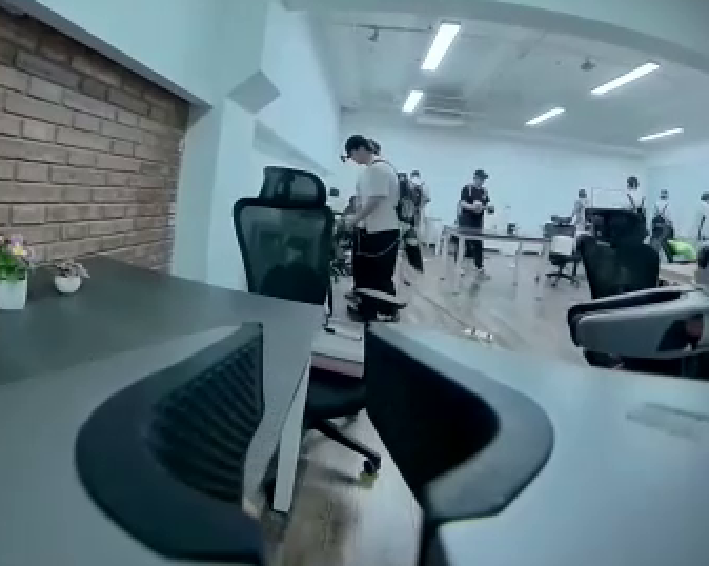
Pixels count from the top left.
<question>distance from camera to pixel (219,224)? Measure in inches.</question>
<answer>I'd estimate 57.3in.</answer>
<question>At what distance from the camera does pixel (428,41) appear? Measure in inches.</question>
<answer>Depth: 110.2in.</answer>
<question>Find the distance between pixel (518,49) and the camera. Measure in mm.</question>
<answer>Depth: 2749mm.</answer>
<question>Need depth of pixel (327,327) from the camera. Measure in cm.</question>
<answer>Maybe 129.1cm.</answer>
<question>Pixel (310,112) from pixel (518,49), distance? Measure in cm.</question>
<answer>I'd say 251.4cm.</answer>
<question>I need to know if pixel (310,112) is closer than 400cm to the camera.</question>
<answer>Yes.</answer>
